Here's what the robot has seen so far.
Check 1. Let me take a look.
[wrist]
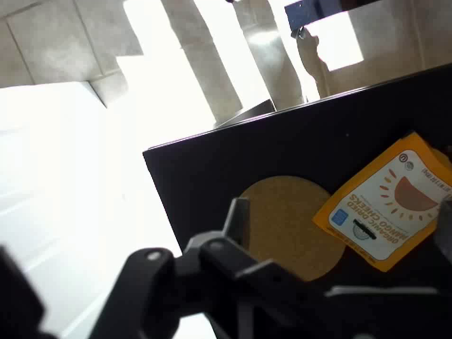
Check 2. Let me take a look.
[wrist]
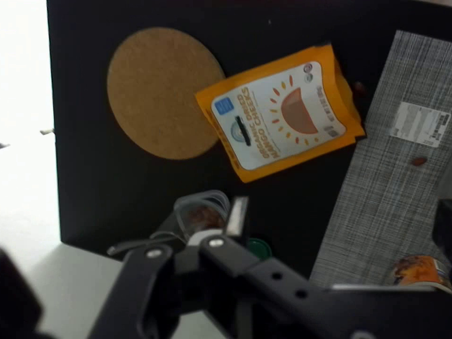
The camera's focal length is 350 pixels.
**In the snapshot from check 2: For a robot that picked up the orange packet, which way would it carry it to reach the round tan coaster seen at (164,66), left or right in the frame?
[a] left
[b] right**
[a] left

